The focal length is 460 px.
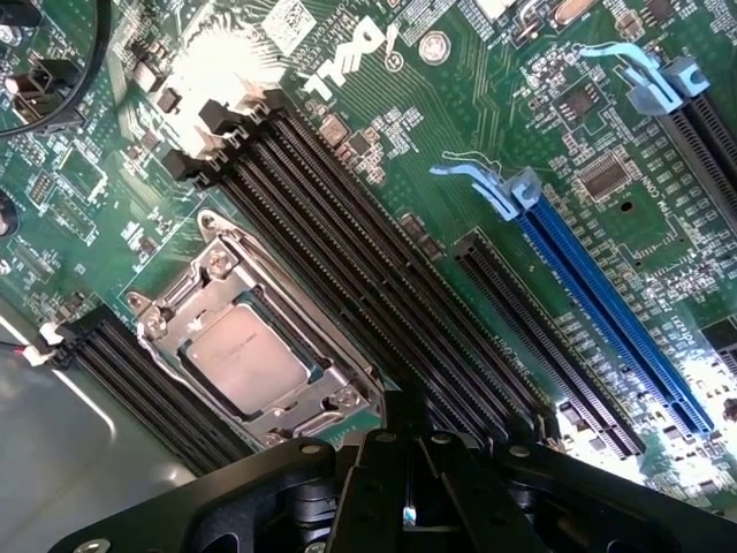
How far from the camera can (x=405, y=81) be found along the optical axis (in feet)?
0.41

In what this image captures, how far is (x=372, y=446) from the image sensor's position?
106 millimetres

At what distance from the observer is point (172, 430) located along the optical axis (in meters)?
0.21

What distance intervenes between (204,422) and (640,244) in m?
0.18

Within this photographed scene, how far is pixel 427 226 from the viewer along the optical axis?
141 millimetres

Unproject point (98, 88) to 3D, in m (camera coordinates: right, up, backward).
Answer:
(-0.091, 0.065, -0.151)

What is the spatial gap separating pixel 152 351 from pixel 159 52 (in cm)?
11.7

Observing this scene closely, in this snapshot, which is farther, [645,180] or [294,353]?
[294,353]

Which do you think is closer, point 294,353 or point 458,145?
point 458,145

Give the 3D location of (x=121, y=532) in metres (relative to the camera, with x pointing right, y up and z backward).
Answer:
(-0.041, -0.041, -0.074)

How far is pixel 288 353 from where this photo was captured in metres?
0.17

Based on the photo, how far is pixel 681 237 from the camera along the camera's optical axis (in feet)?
0.41

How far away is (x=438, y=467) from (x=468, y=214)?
0.241 ft

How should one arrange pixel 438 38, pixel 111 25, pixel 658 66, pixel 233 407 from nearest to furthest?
pixel 658 66
pixel 438 38
pixel 111 25
pixel 233 407

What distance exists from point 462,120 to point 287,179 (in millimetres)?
56

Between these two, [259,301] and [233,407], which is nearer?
[259,301]

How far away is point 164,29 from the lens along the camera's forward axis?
13.6 cm

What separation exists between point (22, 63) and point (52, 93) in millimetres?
16

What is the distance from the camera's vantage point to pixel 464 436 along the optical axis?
0.12 metres

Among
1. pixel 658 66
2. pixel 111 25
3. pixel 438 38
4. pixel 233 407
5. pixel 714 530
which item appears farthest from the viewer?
pixel 233 407

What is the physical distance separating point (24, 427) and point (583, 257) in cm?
22.8

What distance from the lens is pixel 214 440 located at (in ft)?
0.68

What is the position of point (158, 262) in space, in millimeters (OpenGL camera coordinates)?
(-82, 8, -176)
